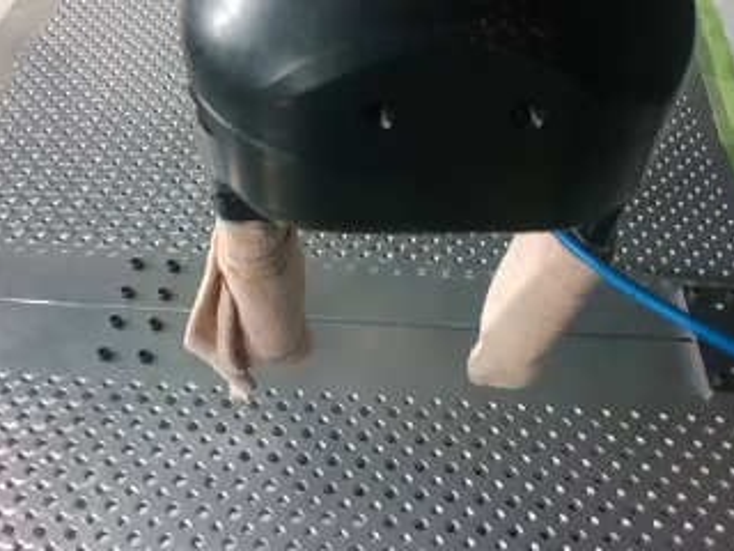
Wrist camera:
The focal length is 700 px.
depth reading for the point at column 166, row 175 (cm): 65.2
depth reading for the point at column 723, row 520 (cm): 44.8
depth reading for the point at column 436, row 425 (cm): 48.8
